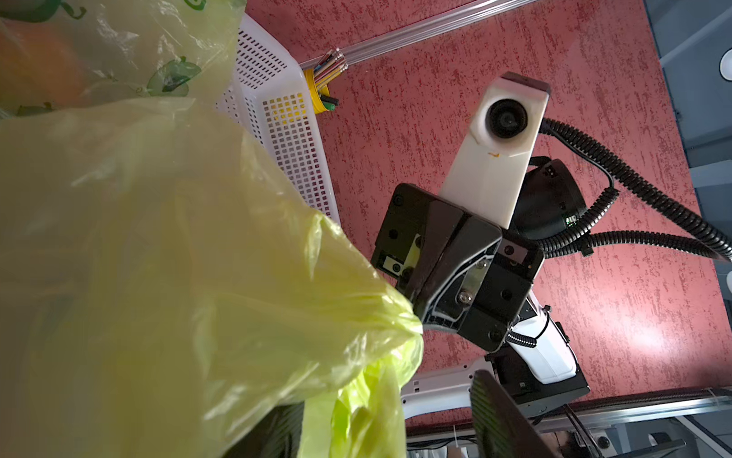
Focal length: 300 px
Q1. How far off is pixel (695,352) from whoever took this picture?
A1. It's 69.8 cm away.

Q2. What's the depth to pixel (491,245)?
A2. It's about 15.9 cm away.

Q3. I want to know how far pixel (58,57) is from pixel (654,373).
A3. Roughly 114.5 cm.

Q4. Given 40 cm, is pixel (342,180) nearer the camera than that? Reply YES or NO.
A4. NO

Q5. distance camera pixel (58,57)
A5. 21.5 cm from the camera.

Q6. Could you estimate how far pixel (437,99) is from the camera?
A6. 82.6 cm or so.

